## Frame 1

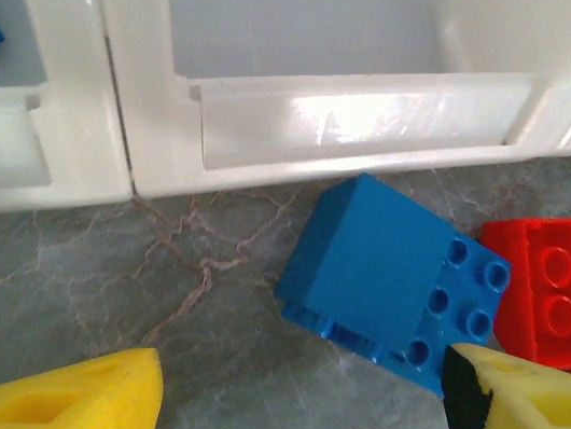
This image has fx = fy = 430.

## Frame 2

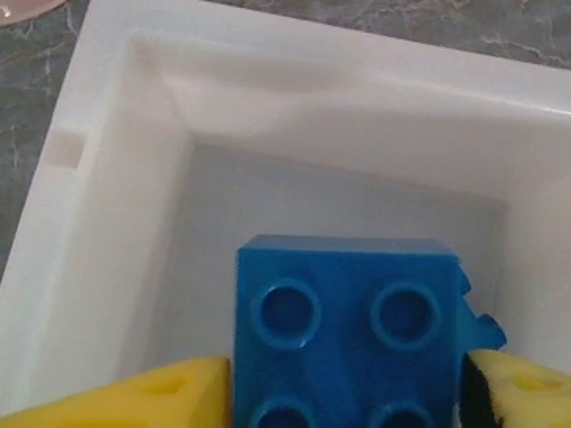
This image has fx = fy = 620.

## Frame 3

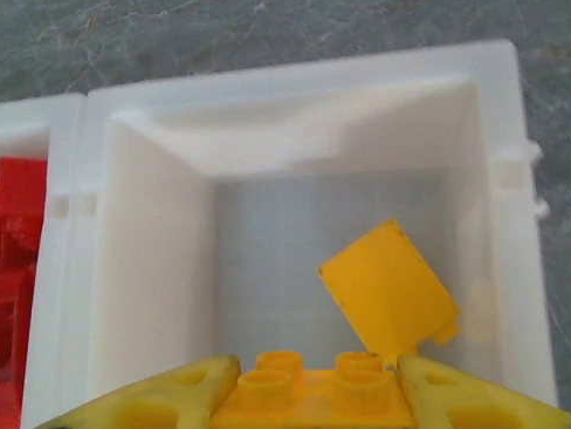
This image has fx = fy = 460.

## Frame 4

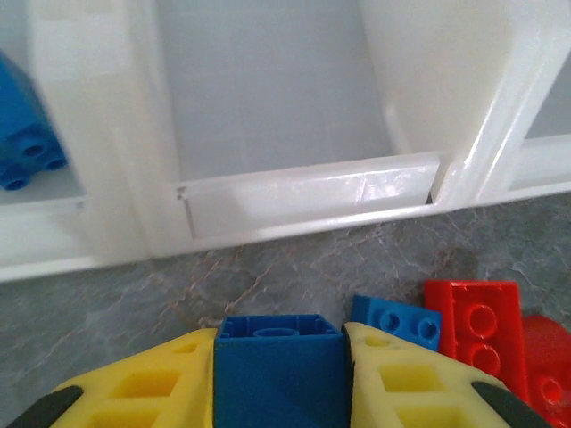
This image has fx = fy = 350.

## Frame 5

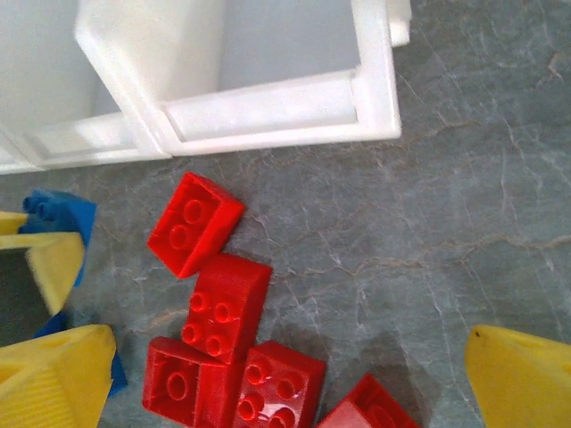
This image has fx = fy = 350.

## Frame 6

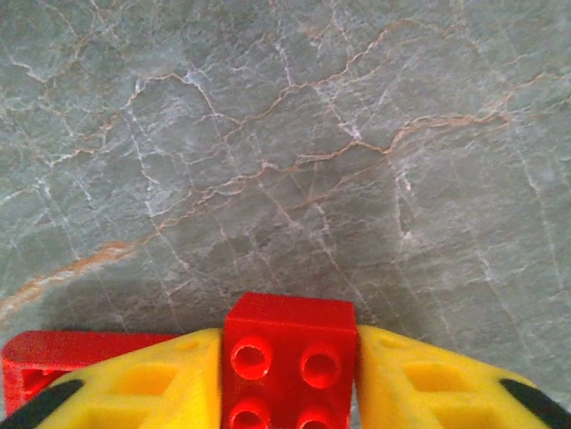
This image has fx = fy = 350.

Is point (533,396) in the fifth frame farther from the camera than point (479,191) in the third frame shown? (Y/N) N
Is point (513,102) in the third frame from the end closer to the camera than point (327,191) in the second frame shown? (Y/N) Y
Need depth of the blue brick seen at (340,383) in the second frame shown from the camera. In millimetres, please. 83
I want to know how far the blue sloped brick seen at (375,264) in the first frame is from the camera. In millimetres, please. 109
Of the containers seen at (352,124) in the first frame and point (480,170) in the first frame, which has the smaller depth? containers seen at (352,124) in the first frame
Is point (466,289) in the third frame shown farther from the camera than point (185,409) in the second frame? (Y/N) Y
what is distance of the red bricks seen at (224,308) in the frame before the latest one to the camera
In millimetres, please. 168
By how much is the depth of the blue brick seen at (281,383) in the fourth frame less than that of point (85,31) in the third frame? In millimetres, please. 172
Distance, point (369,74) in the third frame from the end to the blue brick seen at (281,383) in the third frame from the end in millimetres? 150
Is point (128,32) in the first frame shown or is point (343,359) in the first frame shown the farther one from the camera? point (343,359) in the first frame shown
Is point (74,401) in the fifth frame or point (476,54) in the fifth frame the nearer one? point (74,401) in the fifth frame
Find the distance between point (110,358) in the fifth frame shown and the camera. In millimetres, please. 92
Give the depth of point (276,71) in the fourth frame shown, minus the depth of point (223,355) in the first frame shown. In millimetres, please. 39
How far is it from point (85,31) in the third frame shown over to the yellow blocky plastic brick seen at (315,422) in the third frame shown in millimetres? 250
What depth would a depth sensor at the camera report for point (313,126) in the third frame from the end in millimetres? 165
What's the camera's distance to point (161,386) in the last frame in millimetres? 71
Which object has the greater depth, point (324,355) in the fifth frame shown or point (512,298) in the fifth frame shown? point (324,355) in the fifth frame shown
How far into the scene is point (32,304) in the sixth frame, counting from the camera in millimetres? 112
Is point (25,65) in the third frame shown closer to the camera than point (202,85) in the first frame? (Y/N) N
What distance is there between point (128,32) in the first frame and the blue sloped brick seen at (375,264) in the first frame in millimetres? 77
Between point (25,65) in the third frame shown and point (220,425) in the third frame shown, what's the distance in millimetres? 256
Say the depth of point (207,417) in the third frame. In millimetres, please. 68
